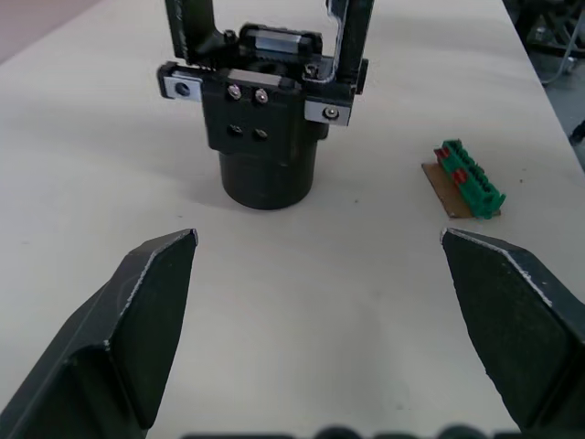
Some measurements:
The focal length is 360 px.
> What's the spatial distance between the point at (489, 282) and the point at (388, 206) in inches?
about 4.1 inches
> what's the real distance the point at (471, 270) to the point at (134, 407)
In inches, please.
about 3.1 inches
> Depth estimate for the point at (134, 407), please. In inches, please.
about 2.6 inches
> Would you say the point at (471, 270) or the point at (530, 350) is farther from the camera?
the point at (471, 270)
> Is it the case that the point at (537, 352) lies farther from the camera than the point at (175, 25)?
no
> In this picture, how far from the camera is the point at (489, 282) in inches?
about 3.1 inches
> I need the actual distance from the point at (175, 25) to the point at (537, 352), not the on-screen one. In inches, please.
about 5.5 inches
